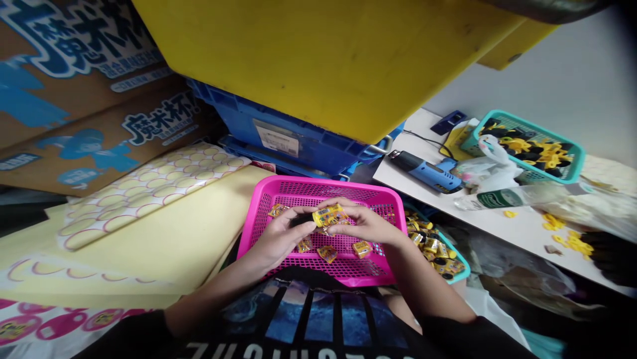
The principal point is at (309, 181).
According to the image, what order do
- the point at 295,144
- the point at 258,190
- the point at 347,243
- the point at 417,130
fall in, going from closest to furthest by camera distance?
the point at 258,190 < the point at 295,144 < the point at 347,243 < the point at 417,130

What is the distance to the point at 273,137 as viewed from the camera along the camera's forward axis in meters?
0.378

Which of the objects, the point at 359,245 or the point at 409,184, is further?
the point at 409,184

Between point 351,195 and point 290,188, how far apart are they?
0.563 ft

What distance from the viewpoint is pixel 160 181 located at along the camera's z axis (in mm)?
403

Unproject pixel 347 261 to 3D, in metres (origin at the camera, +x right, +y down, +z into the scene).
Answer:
(0.091, 0.255, 0.376)

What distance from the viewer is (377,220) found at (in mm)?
237

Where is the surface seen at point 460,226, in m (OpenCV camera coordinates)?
(0.655, 0.260, 0.678)

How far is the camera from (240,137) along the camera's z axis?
1.454 feet

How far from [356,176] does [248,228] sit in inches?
24.50

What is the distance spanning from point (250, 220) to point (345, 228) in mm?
178

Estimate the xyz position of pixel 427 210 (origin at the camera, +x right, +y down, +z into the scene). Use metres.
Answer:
(0.491, 0.158, 0.648)

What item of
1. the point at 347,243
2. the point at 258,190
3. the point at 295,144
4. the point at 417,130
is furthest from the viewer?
the point at 417,130

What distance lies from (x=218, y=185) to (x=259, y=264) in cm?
27.7

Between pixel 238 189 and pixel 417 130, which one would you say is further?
pixel 417 130

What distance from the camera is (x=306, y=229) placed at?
0.220 m

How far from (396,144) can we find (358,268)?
0.591 m

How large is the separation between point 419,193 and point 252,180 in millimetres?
533

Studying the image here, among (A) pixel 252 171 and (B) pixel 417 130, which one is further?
(B) pixel 417 130

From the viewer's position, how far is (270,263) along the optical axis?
8.59 inches

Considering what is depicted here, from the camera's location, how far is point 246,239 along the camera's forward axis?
0.283 meters

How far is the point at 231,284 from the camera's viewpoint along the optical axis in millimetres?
207

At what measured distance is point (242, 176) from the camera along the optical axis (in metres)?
0.431
